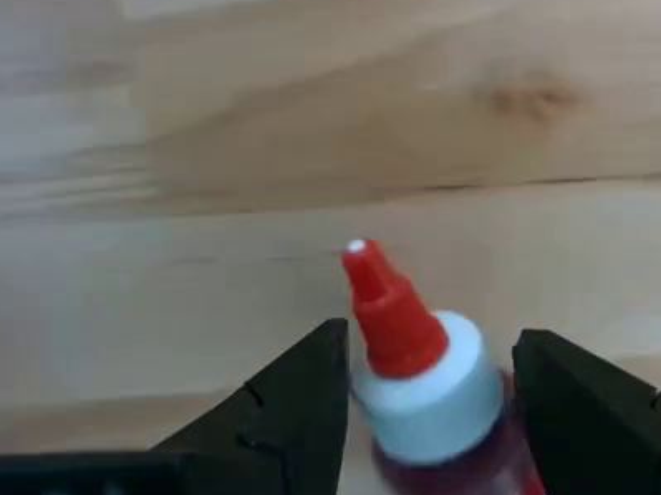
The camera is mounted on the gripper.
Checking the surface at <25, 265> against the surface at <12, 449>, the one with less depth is the surface at <25, 265>.
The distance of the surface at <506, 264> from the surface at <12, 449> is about 0.131 metres.
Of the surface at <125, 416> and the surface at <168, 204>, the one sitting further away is the surface at <125, 416>.
